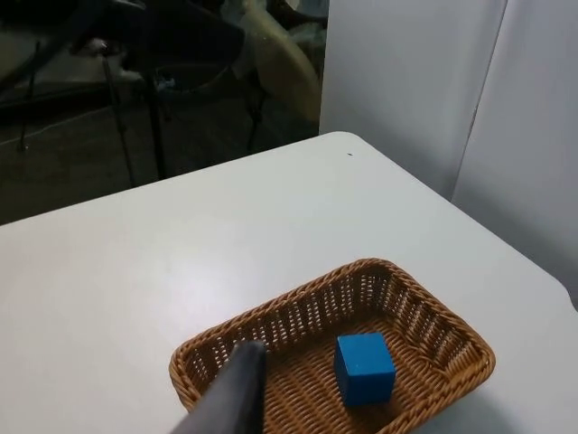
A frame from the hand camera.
camera proximity pixel (356,385) vs pixel (515,294)	Pixel (356,385)
depth of pixel (381,182)	93.2 cm
pixel (71,178) distance from viewpoint	229.0 cm
pixel (439,131) depth estimate	93.4 cm
camera-to-pixel (148,297) distance	68.9 cm
